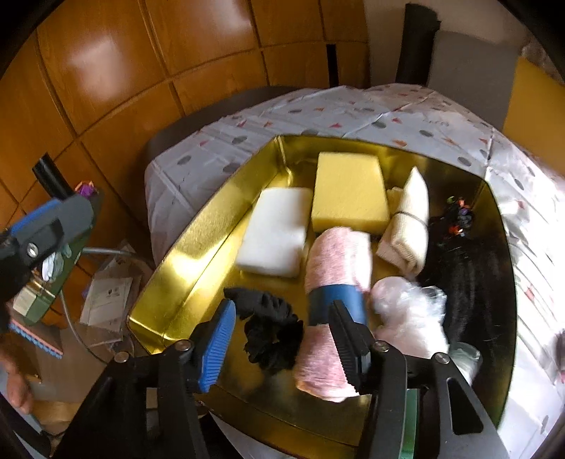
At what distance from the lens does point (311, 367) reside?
111 mm

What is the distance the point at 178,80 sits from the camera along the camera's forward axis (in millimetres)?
527

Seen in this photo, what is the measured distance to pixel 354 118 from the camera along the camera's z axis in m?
0.364

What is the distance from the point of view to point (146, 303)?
14.4cm

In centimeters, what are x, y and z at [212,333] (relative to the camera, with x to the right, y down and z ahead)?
(-2.9, 3.7, 8.3)

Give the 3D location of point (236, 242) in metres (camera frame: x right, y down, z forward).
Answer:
(-0.046, -0.004, 0.223)

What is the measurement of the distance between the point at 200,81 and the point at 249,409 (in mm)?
889

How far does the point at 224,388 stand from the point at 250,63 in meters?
0.971

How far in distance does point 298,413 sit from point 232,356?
0.069m

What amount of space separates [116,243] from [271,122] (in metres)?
0.792

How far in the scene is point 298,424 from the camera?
0.116m

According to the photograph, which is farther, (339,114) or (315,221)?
(339,114)

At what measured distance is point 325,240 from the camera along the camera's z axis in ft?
0.523

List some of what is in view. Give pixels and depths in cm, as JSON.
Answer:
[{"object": "scrunchie", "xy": [272, 332], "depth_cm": 13.6}]

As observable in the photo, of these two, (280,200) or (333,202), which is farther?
(280,200)

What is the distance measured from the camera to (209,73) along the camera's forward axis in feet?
1.884

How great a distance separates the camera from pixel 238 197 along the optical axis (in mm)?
228
